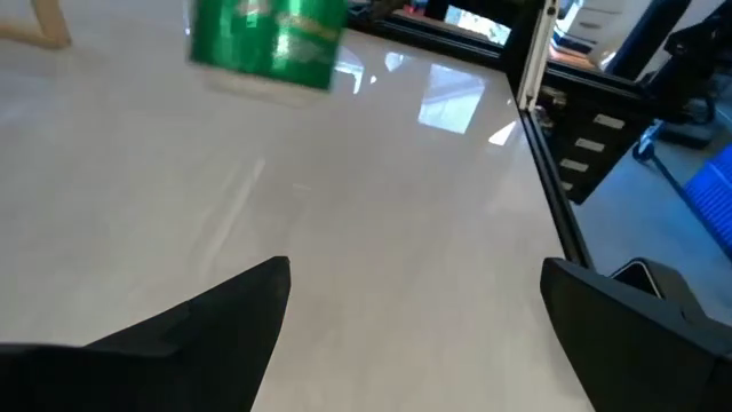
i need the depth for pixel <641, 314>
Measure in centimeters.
6.8 cm
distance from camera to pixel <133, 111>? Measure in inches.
11.6 in
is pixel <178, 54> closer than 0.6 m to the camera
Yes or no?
yes
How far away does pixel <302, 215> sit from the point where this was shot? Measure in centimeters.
25.5 cm
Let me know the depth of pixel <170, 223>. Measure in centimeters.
22.6 cm
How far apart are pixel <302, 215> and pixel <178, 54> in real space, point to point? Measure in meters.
0.254 m
